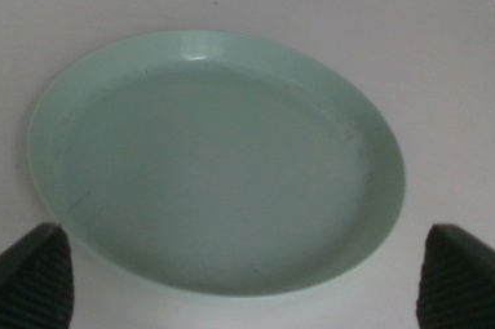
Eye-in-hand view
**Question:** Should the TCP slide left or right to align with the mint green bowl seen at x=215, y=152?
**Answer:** left

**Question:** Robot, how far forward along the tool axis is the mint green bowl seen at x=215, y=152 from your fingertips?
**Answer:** 18.7 centimetres

